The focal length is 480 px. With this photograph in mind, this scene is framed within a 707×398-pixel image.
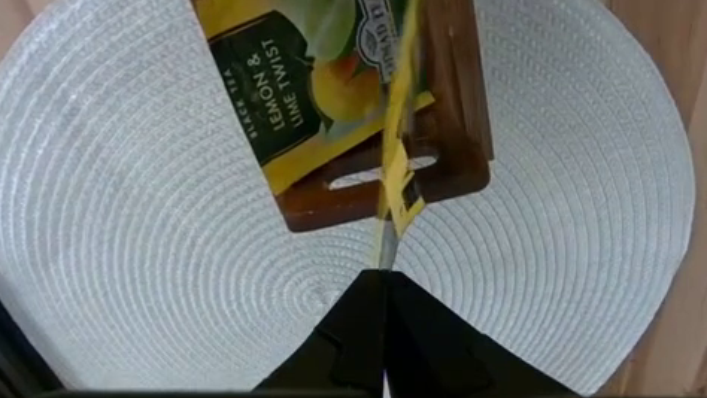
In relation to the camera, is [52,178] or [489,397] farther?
[52,178]

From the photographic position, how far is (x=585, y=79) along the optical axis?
7.95 inches

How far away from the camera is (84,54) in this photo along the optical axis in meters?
0.20

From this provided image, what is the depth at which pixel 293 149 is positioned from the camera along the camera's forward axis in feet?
0.54

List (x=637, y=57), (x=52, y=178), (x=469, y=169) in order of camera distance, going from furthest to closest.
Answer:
(x=52, y=178), (x=637, y=57), (x=469, y=169)

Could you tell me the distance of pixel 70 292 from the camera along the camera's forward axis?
0.27 metres

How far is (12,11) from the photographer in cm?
19.0

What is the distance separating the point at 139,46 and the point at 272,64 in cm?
7.8

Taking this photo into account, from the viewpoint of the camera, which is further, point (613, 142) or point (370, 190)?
point (613, 142)

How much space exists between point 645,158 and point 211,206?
0.20m

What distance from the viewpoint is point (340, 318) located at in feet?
0.26

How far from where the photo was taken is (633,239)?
0.804 feet

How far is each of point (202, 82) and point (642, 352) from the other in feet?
0.96

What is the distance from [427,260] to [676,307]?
150mm

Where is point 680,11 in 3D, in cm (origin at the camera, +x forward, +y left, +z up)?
(18.9, -12.7, 7.3)

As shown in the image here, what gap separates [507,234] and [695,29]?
0.377 feet

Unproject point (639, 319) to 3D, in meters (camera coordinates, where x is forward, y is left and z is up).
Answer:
(0.275, -0.163, -0.069)

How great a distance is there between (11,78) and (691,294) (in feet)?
1.16

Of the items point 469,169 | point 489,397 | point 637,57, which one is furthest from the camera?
point 637,57

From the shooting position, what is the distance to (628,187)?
22.9 cm

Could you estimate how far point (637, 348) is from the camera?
0.29 metres

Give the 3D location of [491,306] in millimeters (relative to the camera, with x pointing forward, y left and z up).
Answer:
(270, -77, -60)

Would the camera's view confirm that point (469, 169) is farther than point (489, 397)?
Yes
